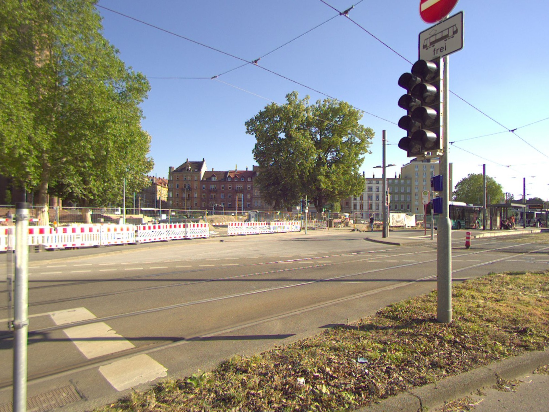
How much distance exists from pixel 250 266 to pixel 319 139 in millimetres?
46777

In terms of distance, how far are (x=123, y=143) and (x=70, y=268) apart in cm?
2176

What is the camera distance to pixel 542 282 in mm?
6883

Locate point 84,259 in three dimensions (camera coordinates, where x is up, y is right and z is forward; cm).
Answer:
(-173, -637, 1114)

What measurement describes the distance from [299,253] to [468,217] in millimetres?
36274

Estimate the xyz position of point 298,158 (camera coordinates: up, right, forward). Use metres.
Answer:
(7.30, 3.88, 54.71)

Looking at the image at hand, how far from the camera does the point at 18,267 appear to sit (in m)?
9.22

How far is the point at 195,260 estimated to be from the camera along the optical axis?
10814 mm

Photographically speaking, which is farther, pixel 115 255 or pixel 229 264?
pixel 115 255

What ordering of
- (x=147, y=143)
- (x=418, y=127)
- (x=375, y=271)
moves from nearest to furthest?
(x=418, y=127), (x=375, y=271), (x=147, y=143)

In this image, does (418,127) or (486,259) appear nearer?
(418,127)

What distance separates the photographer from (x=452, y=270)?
9.48 m

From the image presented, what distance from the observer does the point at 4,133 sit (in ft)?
69.5

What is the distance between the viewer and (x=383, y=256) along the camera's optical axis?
1234 centimetres

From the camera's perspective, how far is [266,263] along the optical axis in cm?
1002

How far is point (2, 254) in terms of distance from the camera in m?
12.0

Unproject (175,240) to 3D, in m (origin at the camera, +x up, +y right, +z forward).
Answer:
(-1.90, -5.60, 18.95)

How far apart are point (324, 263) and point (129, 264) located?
577 centimetres

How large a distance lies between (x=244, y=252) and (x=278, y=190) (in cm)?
3998

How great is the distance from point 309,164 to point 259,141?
31.0 feet

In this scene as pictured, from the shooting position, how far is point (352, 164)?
53445mm

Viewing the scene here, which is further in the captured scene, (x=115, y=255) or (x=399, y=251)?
(x=399, y=251)

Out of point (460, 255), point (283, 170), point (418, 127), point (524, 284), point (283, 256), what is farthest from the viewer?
point (283, 170)
